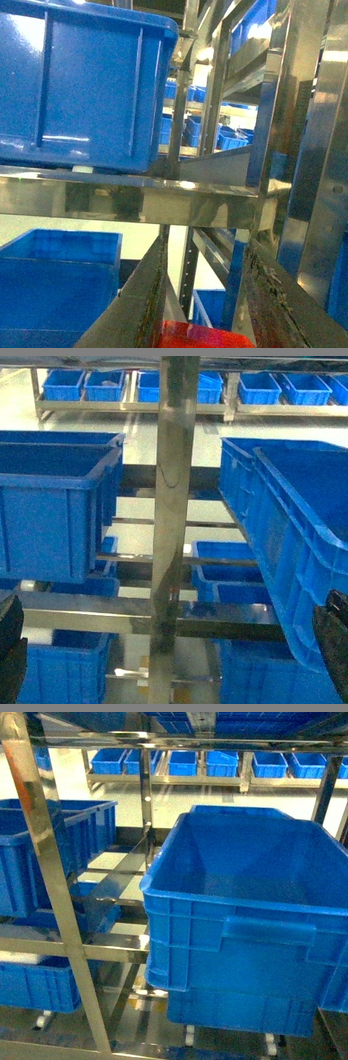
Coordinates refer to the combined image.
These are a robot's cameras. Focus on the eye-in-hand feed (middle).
<question>Compute the distance along the gripper's forward axis from the finger tips to the shelf post @ (175, 472).</question>
<answer>29.8 cm.</answer>
<question>The shelf post @ (175, 472) sits on which side of the fingers, left or right?</question>
<answer>Right.</answer>
